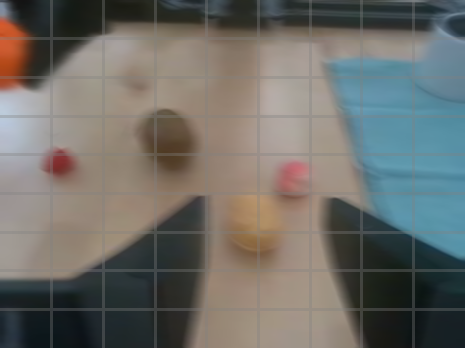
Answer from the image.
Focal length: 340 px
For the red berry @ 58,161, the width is 0.027 m.
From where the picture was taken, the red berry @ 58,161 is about 0.332 m away.
